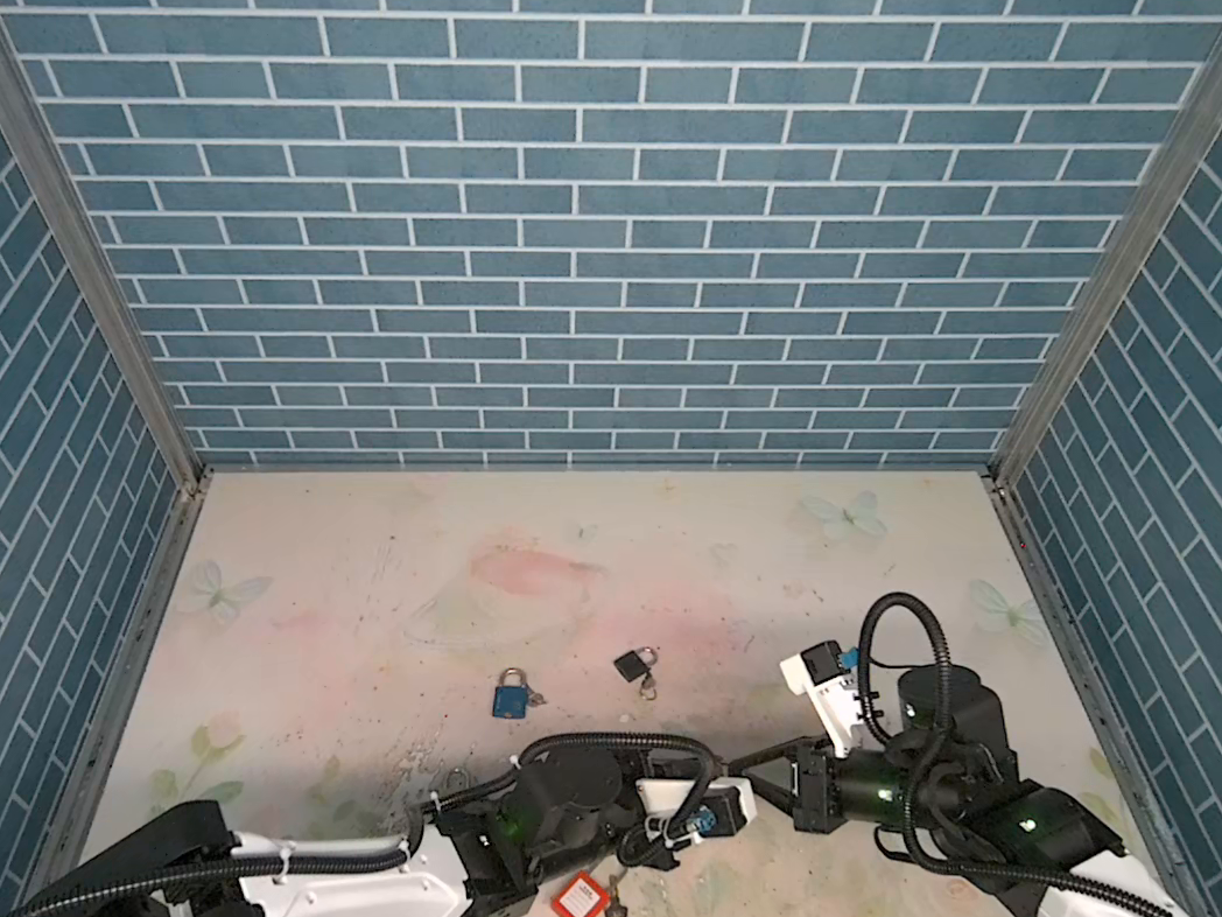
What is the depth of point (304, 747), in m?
0.960
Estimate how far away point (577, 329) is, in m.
1.089
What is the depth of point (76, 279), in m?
0.995
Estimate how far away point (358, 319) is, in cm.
107.8
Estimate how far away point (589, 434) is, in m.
1.232
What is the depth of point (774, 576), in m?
1.116
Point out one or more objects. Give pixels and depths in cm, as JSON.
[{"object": "blue padlock", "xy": [510, 698], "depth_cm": 99.3}, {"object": "red padlock", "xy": [581, 902], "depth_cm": 83.9}, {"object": "black padlock", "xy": [632, 665], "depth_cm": 102.6}]
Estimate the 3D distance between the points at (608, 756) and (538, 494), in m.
0.635
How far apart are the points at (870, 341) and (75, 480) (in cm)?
98.7
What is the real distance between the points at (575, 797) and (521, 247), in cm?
66.3
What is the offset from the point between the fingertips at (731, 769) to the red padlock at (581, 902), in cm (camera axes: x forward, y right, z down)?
8.1, -13.1, 15.1
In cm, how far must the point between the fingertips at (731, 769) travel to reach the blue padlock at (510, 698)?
31.7
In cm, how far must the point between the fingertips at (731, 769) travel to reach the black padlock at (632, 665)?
28.3
